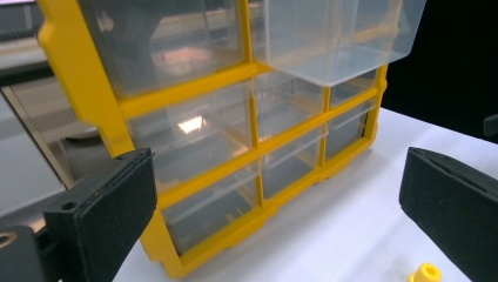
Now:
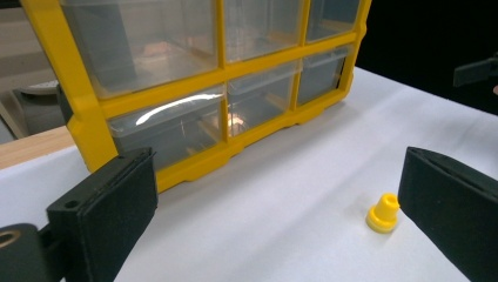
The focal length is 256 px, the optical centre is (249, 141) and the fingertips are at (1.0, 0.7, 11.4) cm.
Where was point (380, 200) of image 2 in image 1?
[419, 270]
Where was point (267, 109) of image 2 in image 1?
[297, 168]
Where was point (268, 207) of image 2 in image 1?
[307, 274]
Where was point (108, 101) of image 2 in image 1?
[162, 195]
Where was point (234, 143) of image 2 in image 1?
[268, 208]
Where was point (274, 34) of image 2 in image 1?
[299, 100]
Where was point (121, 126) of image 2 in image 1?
[173, 212]
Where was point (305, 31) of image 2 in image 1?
[329, 98]
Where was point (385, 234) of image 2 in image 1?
out of view
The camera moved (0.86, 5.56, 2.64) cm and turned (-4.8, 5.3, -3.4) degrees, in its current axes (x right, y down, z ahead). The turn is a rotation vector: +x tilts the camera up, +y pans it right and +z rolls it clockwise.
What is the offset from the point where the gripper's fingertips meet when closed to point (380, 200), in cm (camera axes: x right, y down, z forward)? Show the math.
Match in image 1: (419, 270)
Lens distortion: small
Without the rotation = (419, 270) rotated by (4.8, -5.3, 3.4) degrees = (375, 247)
Parallax in y = 247 - 200 = 47 px
Pixels from centre = 247 - 141 = 106 px
Depth = (focal length * move down - pixels from centre * move ahead) / parallax = (256 * 5.56 - 106 * 2.64) / 47 = (1423.36 - 279.84) / 47 = 1143.52 / 47 = 24.3 cm
Right of the camera ≈ 12.6 cm
Down from the camera ≈ 5.7 cm
From the fingertips = (right, down, depth) - fingertips = (12.6, 5.7, 24.3) - (1.0, 0.7, 11.4) = (11.6, 5.0, 12.9) cm
If I closed now, would that point be between the fingertips? no
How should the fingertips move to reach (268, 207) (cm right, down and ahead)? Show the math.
Match in image 1: (307, 274)
Lens distortion: small
Without the rotation = (307, 274) rotated by (4.8, -5.3, 3.4) degrees = (274, 248)
Parallax in y = 248 - 207 = 41 px
Pixels from centre = 248 - 141 = 107 px
Depth = (focal length * move down - pixels from centre * move ahead) / parallax = (256 * 5.56 - 107 * 2.64) / 41 = (1423.36 - 282.48) / 41 = 1140.88 / 41 = 27.8 cm
Right of the camera = (x - centre x) * depth / focal length = (268 - 249) * 27.8 / 256 = 2.1 cm
Down from the camera = (y - centre y) * depth / focal length = (207 - 141) * 27.8 / 256 = 7.2 cm
From the fingertips = (right, down, depth) - fingertips = (2.1, 7.2, 27.8) - (1.0, 0.7, 11.4) = (1.1, 6.5, 16.4) cm
If I closed now, would that point be between the fingertips? no
